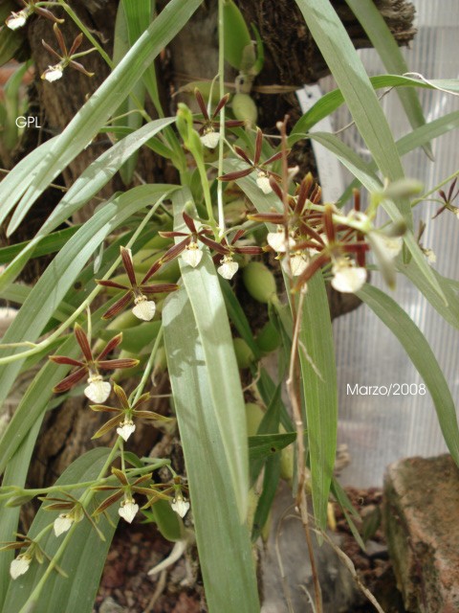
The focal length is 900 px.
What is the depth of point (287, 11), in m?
0.83
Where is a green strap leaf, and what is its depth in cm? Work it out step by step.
Location: (218, 359)
Opposite edges: (184, 190), (244, 517)
Size in pixels = sqrt((244 - 184)^2 + (517 - 190)^2) = 332 px
True size ≈ 18.9 cm
Distance = focal length * true size / size in pixels = 900 * 18.9 / 332 = 51.2 cm
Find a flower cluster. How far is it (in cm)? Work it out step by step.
Location: (325, 239)
Opposite edges: (249, 215), (392, 266)
Size in pixels = sqrt((392 - 249)^2 + (266 - 215)^2) = 152 px
True size ≈ 8.2 cm
Distance = focal length * true size / size in pixels = 900 * 8.2 / 152 = 48.6 cm
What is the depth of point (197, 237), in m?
0.57
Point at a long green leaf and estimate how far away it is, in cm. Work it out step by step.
Location: (311, 379)
Opposite edges: (251, 178), (325, 526)
Size in pixels = sqrt((325 - 251)^2 + (526 - 178)^2) = 356 px
True size ≈ 23.1 cm
Distance = focal length * true size / size in pixels = 900 * 23.1 / 356 = 58.4 cm
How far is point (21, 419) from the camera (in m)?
0.67
